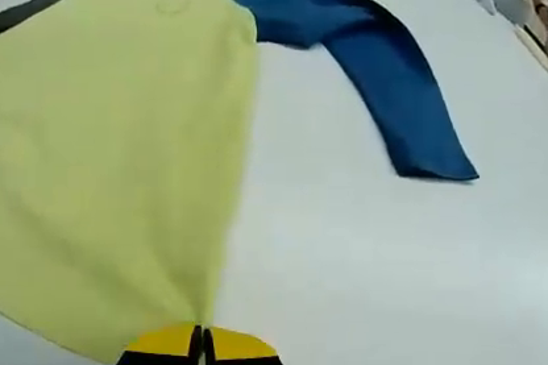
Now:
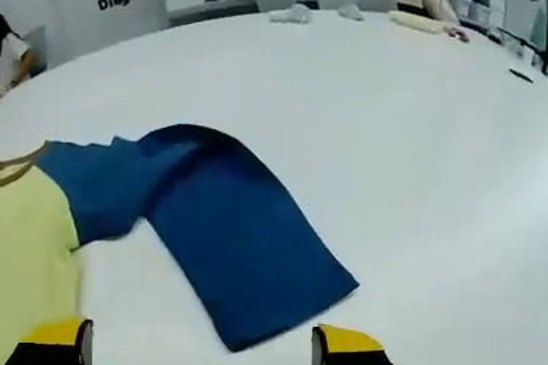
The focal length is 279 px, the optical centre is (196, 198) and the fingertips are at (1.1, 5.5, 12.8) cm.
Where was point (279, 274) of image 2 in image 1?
[431, 137]
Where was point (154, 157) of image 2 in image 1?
[329, 7]
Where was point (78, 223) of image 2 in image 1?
[257, 21]
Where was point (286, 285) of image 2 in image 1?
[435, 146]
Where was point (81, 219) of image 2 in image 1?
[259, 20]
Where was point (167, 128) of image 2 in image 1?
out of view
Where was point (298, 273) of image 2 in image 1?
[442, 144]
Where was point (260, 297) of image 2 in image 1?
[420, 144]
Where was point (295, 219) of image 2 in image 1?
[440, 107]
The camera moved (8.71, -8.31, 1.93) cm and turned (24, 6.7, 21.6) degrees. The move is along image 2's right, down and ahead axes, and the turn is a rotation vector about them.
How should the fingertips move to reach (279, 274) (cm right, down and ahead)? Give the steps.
Match in image 1: (431, 137)
Lens distortion: too large to triangulate
Depth ≈ 16.8 cm
Right of the camera ≈ 5.3 cm
Down from the camera ≈ 4.8 cm
Offset = (right, down, depth) - fingertips = (5.3, 4.8, 16.8) - (1.1, 5.5, 12.8) = (4.2, -0.7, 4.0) cm
Would the fingertips close on that exact spot? no
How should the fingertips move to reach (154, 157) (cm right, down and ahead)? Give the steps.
Match in image 1: (329, 7)
Lens distortion: too large to triangulate
Depth ≈ 27.5 cm
Right of the camera = (x - centre x) · depth / focal length = (154 - 196) · 27.5 / 279 = -4.1 cm
Down from the camera = (y - centre y) · depth / focal length = (157 - 198) · 27.5 / 279 = -4.0 cm
Offset = (right, down, depth) - fingertips = (-4.1, -4.0, 27.5) - (1.1, 5.5, 12.8) = (-5.2, -9.5, 14.7) cm
Would the fingertips close on that exact spot? no
